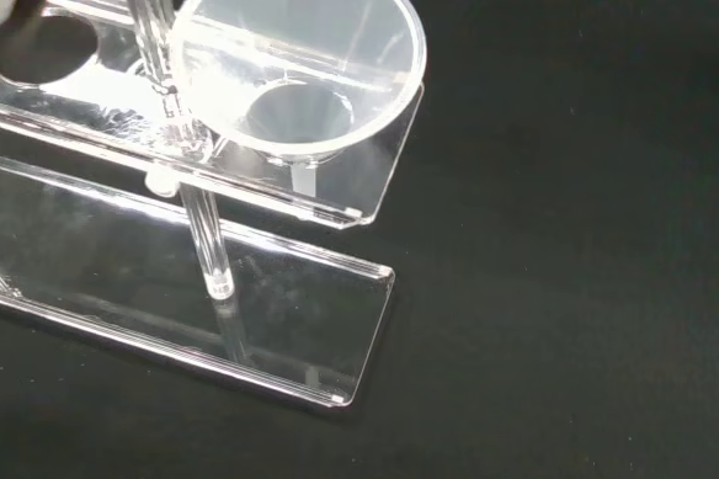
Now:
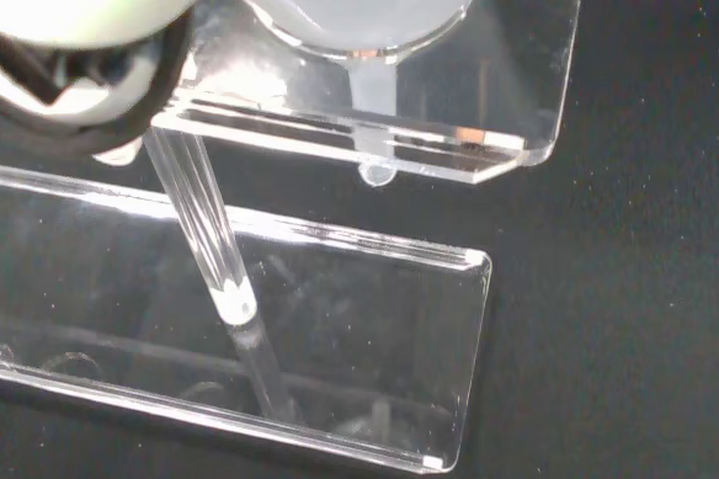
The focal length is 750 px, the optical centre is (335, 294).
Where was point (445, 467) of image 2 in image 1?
[344, 402]
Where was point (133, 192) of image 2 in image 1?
[157, 203]
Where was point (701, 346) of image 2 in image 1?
[523, 343]
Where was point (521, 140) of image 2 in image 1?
[360, 212]
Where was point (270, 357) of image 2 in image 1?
[238, 323]
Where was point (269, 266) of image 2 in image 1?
[245, 262]
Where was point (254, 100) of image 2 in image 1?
[240, 177]
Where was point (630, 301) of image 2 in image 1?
[483, 309]
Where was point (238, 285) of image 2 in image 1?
[222, 272]
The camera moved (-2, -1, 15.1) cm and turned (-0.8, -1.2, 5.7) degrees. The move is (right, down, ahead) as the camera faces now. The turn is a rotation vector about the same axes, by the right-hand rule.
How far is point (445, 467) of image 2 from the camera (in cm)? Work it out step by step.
Match in image 1: (344, 402)
Lens distortion: small
Corrected for the turn = (344, 402) rotated by (0.8, 1.2, -5.7) degrees = (370, 389)
Shift in y = 389 − 467 = -78 px
Pixels from centre = 389 − 294 = 95 px
Depth = (focal length × move down − pixels from centre × move ahead) ÷ shift = (750 × (-1) − 95 × 15.1) ÷ (-78) = (-750 − 1434.5) ÷ (-78) = -2184.5 ÷ (-78) = 28.0 cm
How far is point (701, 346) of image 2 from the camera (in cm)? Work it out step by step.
Match in image 1: (523, 343)
Lens distortion: small
Corrected for the turn = (523, 343) rotated by (0.8, 1.2, -5.7) degrees = (543, 313)
Shift in x = 543 − 701 = -158 px
Pixels from centre = 543 − 335 = 208 px
Depth = (focal length × move right − pixels from centre × move ahead) ÷ shift = (750 × (-2) − 208 × 15.1) ÷ (-158) = (-1500 − 3140.8) ÷ (-158) = -4640.8 ÷ (-158) = 29.4 cm
